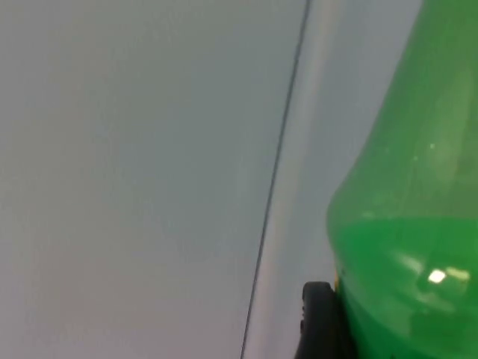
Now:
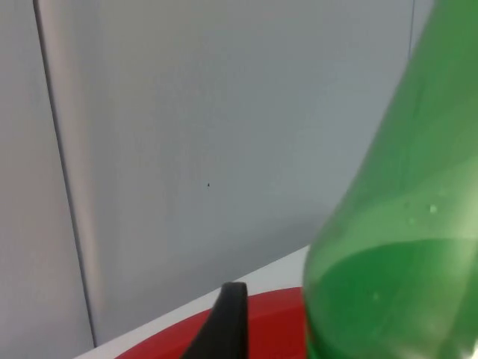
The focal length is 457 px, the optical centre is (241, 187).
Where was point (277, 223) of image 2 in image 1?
out of view
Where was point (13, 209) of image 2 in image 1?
out of view
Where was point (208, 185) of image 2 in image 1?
out of view
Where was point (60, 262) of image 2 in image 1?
out of view
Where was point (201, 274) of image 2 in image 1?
out of view
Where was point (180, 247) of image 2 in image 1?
out of view
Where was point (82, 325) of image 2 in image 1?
out of view
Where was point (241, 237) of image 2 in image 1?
out of view
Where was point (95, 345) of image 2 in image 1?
out of view
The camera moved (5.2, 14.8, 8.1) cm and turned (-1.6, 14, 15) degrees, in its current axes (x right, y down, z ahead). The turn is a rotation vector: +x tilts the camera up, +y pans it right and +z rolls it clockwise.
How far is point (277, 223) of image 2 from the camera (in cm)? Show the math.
In image 1: out of view, so can't triangulate
Estimated depth ≈ 44.1 cm
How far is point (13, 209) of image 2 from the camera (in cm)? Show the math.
In image 1: out of view, so can't triangulate
Estimated depth ≈ 27.2 cm
